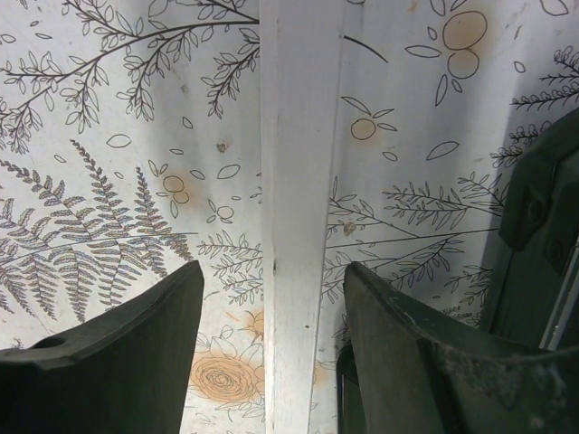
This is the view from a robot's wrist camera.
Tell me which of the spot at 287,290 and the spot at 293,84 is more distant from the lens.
The spot at 287,290.
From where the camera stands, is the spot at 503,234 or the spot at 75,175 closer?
The spot at 503,234.
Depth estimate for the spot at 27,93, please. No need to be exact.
6 inches.
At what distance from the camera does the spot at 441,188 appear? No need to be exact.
6 inches.
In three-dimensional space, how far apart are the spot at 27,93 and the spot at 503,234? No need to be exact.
7 inches.
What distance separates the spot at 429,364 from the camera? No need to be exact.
3 inches.
